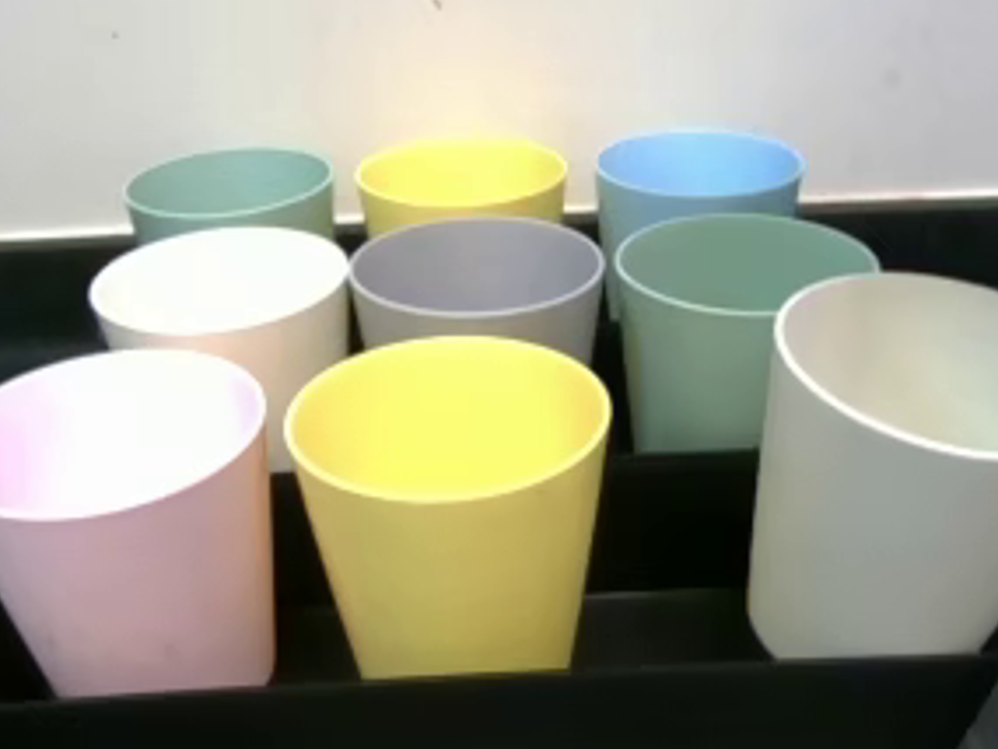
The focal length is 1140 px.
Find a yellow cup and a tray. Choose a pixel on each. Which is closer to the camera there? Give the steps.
Yellow cup: at (446, 428), depth ≈ 30.2 cm
Tray: at (674, 705), depth ≈ 26.9 cm
Comparison: 26.9 < 30.2
Closer to the camera: tray
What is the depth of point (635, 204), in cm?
40.2
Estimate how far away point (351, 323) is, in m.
0.368
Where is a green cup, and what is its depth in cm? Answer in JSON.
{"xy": [712, 271], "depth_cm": 38.2}
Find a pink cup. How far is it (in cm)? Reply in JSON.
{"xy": [96, 463], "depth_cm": 29.9}
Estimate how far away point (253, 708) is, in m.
0.264
